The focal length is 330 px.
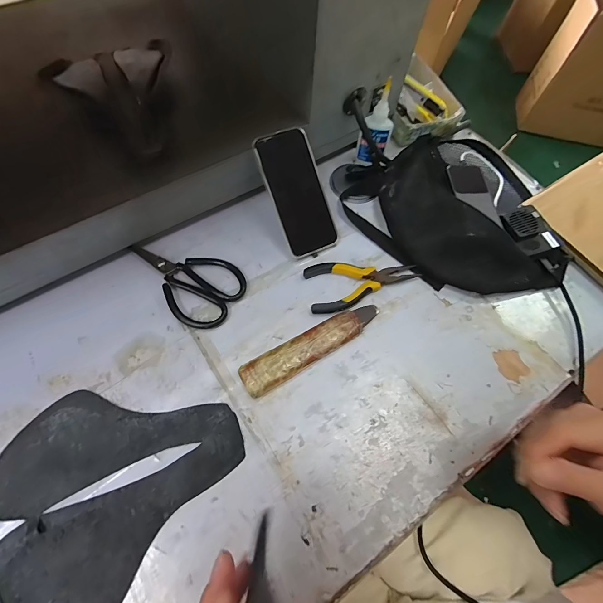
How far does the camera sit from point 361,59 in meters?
0.427

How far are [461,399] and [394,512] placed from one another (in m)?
0.149

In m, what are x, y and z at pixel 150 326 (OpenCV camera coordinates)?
(-0.190, 0.032, 0.418)

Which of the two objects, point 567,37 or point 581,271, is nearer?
point 581,271

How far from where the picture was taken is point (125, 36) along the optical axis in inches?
21.35

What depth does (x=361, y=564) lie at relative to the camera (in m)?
0.321

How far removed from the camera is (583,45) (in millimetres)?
1435

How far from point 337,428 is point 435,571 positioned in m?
0.218

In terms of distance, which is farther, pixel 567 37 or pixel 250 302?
pixel 567 37

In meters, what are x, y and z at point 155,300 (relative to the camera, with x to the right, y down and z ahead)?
(-0.189, -0.001, 0.430)

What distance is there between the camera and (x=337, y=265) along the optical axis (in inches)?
17.70

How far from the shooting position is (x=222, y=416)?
373 millimetres

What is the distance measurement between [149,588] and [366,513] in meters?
0.218

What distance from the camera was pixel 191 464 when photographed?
35.2 cm

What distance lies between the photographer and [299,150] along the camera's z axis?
44.9cm

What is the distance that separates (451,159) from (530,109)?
70.56 inches

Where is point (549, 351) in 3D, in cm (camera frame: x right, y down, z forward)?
(32.1, 6.5, 42.8)

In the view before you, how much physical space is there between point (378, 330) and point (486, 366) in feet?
0.457

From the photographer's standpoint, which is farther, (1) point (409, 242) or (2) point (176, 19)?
(2) point (176, 19)

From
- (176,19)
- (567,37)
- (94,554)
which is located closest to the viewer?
(94,554)

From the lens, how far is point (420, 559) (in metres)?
0.414

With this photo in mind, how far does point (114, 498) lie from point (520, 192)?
0.689 metres

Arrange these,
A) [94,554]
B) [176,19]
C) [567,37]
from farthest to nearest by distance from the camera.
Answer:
[567,37], [176,19], [94,554]
